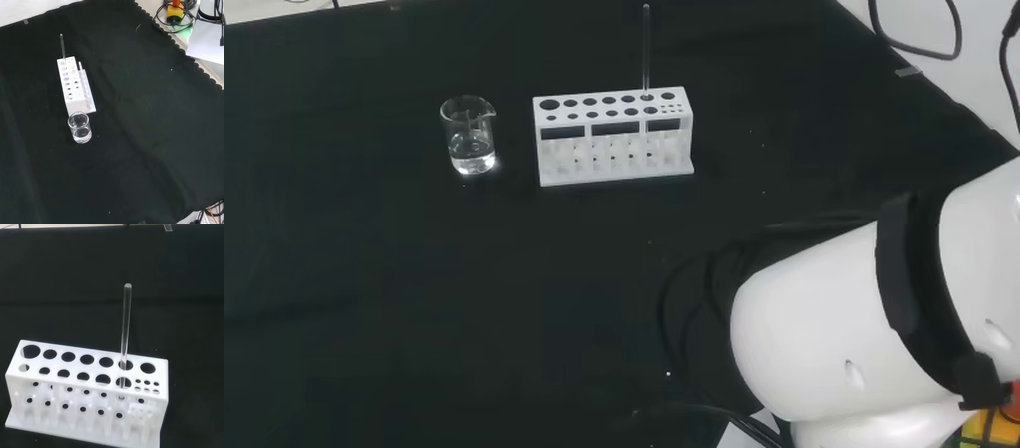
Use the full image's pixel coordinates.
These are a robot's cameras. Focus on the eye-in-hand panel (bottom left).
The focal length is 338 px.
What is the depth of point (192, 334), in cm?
65.5
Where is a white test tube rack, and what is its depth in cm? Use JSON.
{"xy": [87, 395], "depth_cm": 54.9}
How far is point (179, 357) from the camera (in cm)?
61.4
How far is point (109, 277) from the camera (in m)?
0.798
